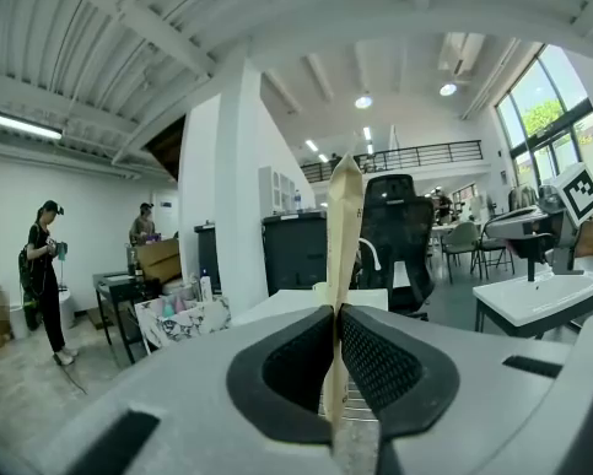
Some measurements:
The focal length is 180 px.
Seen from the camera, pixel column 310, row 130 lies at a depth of 5.79 meters.
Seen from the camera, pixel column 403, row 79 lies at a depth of 3.63 meters.
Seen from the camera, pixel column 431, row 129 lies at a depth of 4.44 meters.
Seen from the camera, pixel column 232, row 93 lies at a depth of 1.15 meters.
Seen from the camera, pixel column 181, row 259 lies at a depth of 1.84 meters.
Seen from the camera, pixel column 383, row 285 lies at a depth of 1.07 meters.
